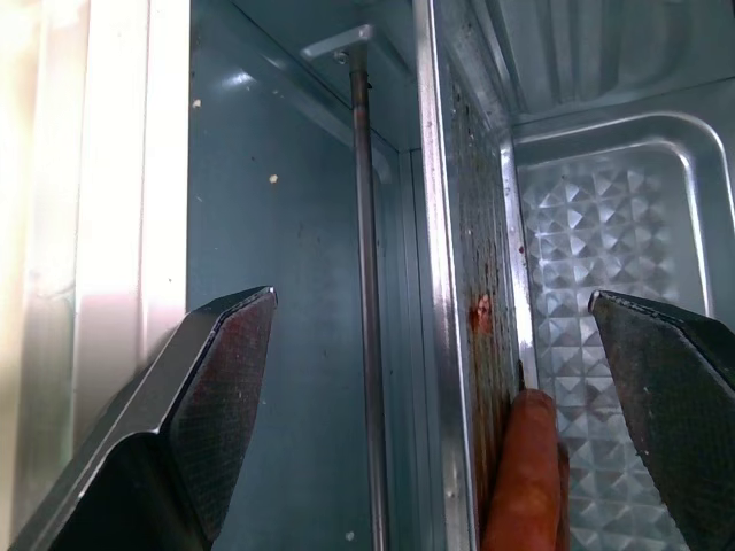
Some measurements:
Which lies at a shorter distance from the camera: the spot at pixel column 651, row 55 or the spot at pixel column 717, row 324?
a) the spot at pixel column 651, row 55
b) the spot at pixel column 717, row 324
b
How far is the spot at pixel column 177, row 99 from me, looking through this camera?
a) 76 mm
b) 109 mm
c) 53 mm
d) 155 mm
b
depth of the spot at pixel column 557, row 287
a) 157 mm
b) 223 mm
b
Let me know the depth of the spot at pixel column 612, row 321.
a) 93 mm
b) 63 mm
a
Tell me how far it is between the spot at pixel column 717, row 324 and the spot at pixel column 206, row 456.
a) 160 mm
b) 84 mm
b
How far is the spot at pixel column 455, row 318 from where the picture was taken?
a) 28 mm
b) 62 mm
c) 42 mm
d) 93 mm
d
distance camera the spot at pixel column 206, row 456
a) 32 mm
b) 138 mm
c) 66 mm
c
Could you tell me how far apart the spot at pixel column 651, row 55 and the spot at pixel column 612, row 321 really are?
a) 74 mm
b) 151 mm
b
